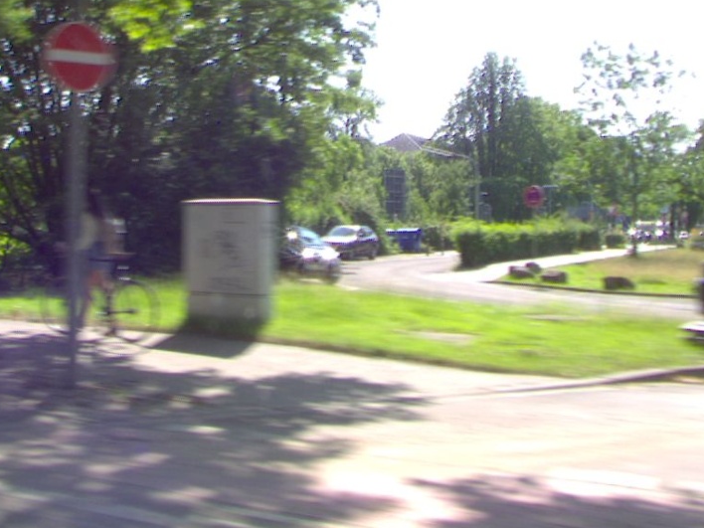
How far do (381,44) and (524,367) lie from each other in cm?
3475

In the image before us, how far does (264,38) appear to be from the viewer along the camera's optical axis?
1199 inches

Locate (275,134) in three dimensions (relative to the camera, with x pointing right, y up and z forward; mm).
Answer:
(-1785, 2866, 22454)

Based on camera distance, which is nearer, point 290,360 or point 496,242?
point 290,360

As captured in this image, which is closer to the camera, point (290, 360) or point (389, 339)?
point (290, 360)

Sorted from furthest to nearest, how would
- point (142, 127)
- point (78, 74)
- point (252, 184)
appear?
point (252, 184) > point (142, 127) > point (78, 74)

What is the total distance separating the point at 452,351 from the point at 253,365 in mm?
2180

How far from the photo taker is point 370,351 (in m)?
10.5

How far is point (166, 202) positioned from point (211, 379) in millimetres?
12468

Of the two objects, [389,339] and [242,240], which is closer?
[389,339]

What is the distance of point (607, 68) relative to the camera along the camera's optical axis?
45.2 metres

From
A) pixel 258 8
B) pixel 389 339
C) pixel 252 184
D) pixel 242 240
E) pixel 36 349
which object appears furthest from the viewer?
pixel 258 8

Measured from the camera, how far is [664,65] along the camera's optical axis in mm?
42791

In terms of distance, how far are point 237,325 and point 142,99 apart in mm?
10694

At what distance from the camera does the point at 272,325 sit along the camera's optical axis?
37.6 feet

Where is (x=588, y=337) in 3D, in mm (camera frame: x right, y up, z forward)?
(2689, -807, 12129)

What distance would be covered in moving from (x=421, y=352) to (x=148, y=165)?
12.9 metres

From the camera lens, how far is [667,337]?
1204 cm

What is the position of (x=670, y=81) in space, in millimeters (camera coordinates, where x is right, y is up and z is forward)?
(12731, 7215, 42258)

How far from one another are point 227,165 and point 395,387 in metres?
13.7

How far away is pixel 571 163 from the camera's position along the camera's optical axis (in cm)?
4487

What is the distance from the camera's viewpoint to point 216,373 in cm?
926

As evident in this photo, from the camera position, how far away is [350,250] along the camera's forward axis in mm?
45011
